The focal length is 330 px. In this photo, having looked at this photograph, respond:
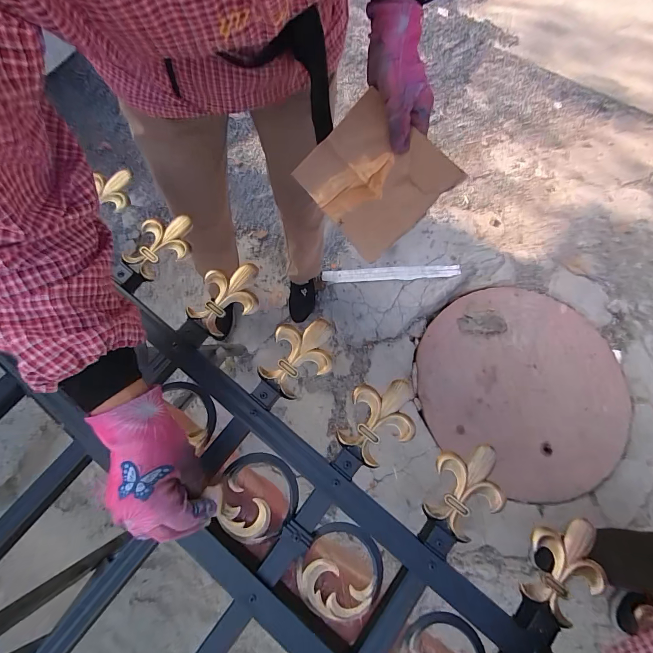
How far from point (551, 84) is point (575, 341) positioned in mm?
1087

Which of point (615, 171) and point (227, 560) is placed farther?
point (615, 171)

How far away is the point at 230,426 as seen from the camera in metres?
0.431

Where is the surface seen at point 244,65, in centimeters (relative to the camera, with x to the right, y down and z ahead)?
(-9.4, -30.1, 38.5)

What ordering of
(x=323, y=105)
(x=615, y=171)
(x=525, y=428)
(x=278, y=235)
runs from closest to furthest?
(x=323, y=105), (x=525, y=428), (x=278, y=235), (x=615, y=171)

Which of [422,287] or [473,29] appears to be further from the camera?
[473,29]

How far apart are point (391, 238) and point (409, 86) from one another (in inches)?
6.05

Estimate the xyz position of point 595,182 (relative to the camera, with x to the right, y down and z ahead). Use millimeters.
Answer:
(1018, -545, 1263)

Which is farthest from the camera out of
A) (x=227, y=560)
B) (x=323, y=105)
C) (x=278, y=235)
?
(x=278, y=235)

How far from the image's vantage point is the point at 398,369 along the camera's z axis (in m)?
1.067

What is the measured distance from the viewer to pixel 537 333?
109.0 centimetres

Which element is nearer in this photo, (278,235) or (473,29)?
(278,235)

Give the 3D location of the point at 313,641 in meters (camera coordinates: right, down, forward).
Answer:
(-0.014, 0.337, 0.356)

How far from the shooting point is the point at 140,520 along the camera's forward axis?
278 millimetres

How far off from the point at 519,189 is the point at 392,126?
115.2 cm

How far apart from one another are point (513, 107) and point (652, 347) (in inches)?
41.01

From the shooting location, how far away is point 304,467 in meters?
0.407

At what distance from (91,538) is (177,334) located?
89.2 cm

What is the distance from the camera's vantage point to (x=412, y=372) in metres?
1.066

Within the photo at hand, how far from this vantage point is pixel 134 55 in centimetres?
27.0

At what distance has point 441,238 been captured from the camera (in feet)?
3.866

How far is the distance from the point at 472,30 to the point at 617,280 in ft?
4.072

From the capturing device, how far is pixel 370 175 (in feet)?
1.341
